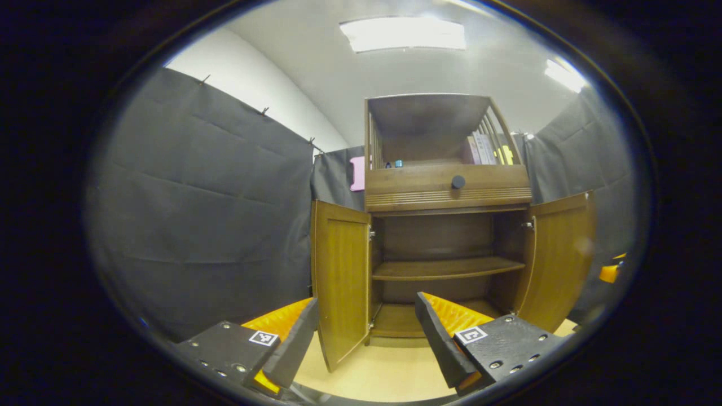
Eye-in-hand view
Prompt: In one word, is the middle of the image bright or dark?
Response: Bright

Prompt: What's the depth of the spot at (x=320, y=204) in this frame? Round it. Spell it out.
Response: thirty-three centimetres

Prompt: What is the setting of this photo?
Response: It is an indoor space with dark fabric hung along the walls and a pale floor.

Prompt: So which is further, the brown wooden shoe cabinet located at (x=448, y=194) or the spot at (x=325, y=250)?
Response: the brown wooden shoe cabinet located at (x=448, y=194)

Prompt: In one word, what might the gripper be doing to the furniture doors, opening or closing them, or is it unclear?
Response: Unclear

